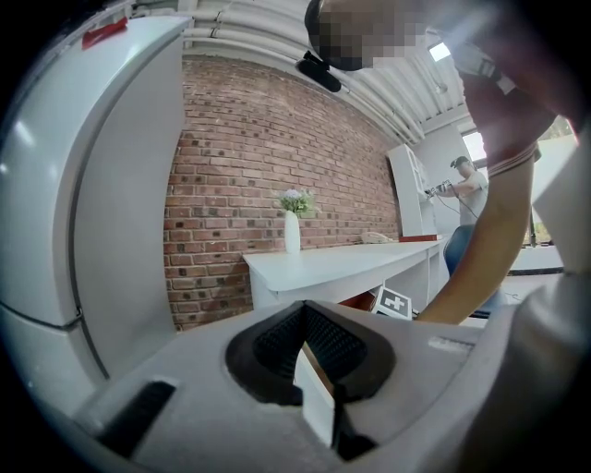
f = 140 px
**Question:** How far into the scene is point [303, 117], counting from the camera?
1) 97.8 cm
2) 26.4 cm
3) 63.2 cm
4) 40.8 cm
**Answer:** 1)

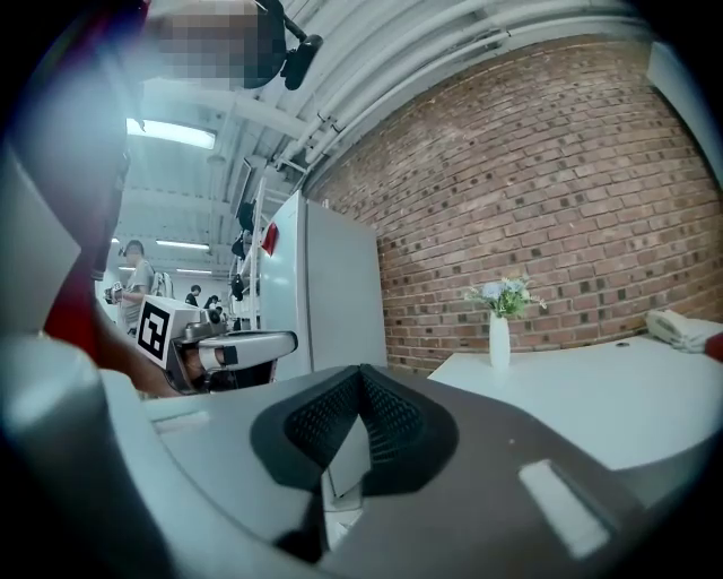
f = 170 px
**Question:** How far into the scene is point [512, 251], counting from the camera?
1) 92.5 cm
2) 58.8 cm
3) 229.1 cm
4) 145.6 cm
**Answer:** 2)

